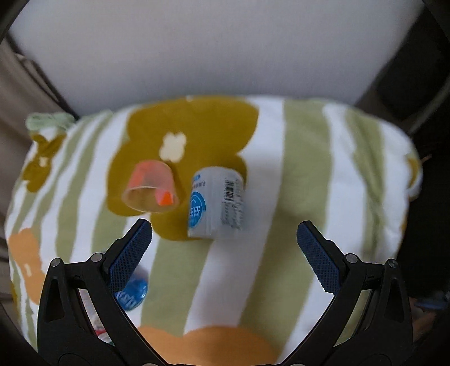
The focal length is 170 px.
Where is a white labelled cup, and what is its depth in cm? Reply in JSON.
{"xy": [216, 203], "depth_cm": 16.0}
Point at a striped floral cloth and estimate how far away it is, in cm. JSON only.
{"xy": [304, 174], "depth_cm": 21.4}
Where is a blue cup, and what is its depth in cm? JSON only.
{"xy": [132, 293], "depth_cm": 18.3}
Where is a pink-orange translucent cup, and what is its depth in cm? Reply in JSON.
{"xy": [150, 187], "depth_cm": 21.4}
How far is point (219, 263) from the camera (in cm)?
20.0
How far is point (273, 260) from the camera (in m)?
0.19
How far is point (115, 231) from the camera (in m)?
0.24
